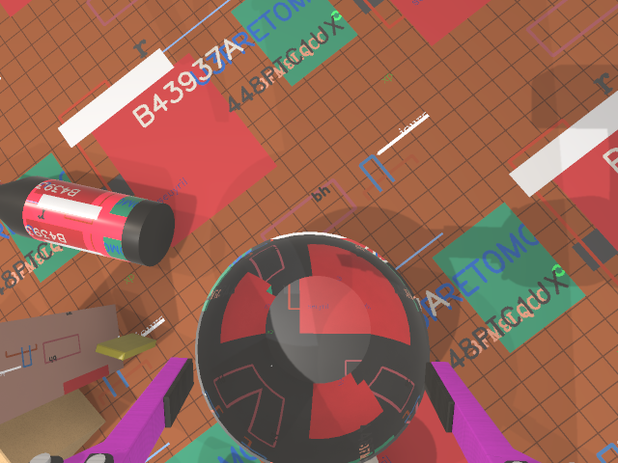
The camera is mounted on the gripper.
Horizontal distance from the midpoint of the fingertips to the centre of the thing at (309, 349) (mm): 12
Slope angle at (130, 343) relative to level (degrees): 90
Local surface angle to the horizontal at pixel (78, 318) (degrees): 90
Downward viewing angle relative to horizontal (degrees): 82
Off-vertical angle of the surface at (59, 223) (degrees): 73
